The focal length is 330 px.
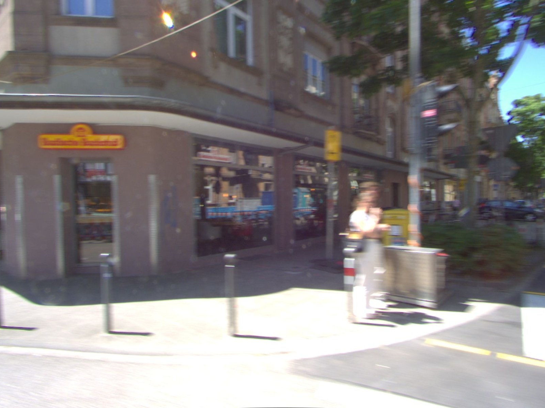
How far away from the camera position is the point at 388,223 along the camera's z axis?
552 cm

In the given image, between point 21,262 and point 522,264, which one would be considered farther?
point 522,264

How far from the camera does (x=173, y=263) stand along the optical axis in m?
7.70

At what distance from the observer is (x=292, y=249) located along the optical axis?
32.9 ft

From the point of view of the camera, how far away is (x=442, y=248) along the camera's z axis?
686 centimetres

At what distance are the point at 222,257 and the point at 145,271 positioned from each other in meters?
2.11

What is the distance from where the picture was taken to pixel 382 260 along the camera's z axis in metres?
5.71

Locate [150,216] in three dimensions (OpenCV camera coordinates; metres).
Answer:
(-2.61, 0.26, 7.26)

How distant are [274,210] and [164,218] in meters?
3.94

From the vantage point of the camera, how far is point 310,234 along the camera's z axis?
44.7 feet

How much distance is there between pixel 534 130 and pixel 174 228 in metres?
24.6

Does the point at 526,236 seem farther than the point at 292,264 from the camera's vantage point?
Yes

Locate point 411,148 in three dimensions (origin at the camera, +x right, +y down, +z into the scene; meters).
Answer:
(2.26, -0.87, 5.37)

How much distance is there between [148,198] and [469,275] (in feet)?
22.5

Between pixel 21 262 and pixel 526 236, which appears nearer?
pixel 21 262

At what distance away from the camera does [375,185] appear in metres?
17.2

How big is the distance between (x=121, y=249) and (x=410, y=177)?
64.3 ft

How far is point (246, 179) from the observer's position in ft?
33.6

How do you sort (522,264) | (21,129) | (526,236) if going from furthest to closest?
(526,236) → (522,264) → (21,129)

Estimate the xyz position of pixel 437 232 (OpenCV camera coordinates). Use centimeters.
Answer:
(347, 58, 691)

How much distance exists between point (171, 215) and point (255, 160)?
3.36 metres

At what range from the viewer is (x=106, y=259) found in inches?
273

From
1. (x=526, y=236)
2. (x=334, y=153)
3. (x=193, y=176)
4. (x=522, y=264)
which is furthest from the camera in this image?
(x=193, y=176)
